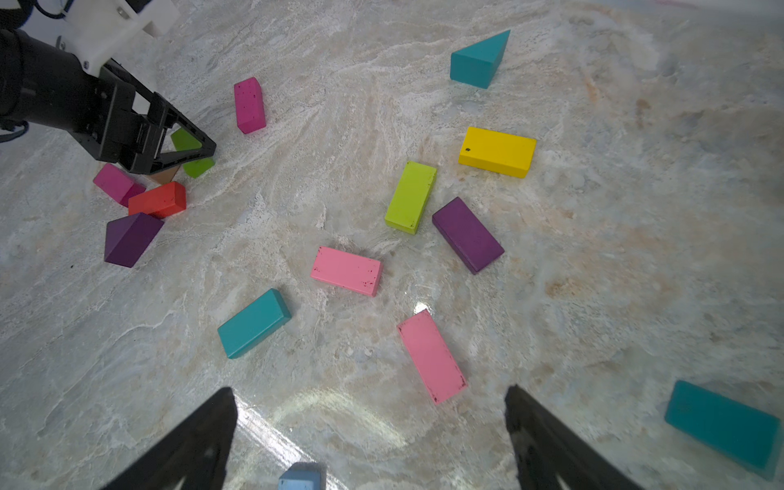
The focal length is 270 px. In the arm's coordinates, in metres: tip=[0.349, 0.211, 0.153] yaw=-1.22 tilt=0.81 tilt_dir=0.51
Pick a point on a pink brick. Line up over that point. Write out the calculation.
Pink brick: pixel (432, 356)
Where the gripper would land: (404, 371)
Gap right in the image: about 0.023 m
Gap up in the image: about 0.012 m
Image right, in the arm's axes = (cos(yaw), sin(yaw)) = (cos(-1.22), sin(-1.22)) = (0.344, -0.939)
Image up, in the arm's axes = (-sin(yaw), cos(yaw)) = (0.939, 0.344)
Move = gap right * image right + gap up * image up = 0.023 * (0.344, -0.939) + 0.012 * (0.939, 0.344) = (0.019, -0.017) m
Goal = tip + move = (0.349, 0.211) + (0.019, -0.017) = (0.368, 0.194) m
Distance to move = sqrt(0.019^2 + (-0.017)^2) = 0.025 m
Lined up before moving (within 0.02 m)? 0.025 >= 0.02, so no
